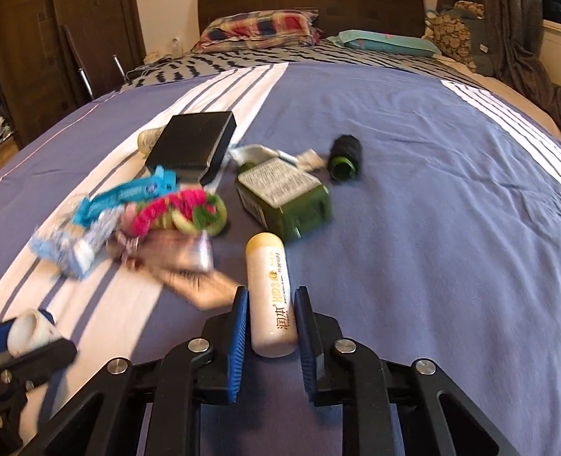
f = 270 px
> Estimate, in the real 3D scene, the distance from pixel (364, 63) to pixel (394, 114). Measure in centimeters. Just the number.
54.9
> Find the distance between pixel (171, 437) and the camera. Measure in centimeters. Just the number.
4.3
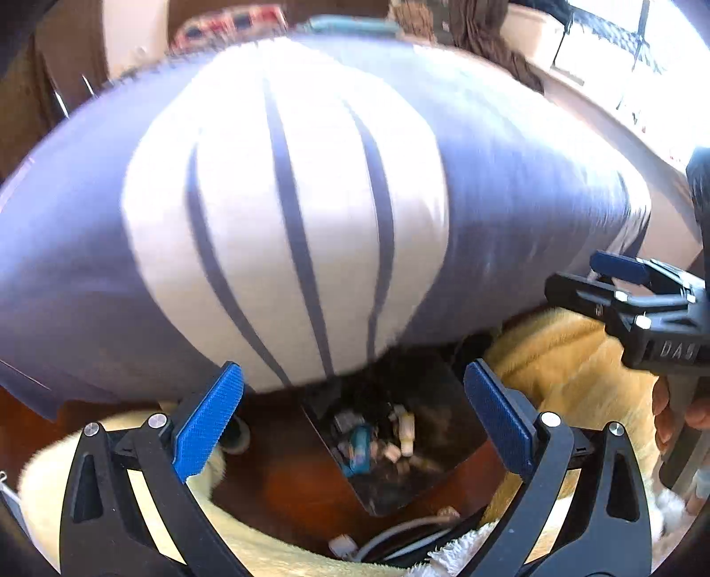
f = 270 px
> Estimate, in the real 3D scene, the distance from pixel (272, 306) to pixel (138, 306). Measure in centimeters. Just the number.
9.4
> Find the distance between pixel (203, 185) and the camera. Measure in centimeters. Just the number.
12.7
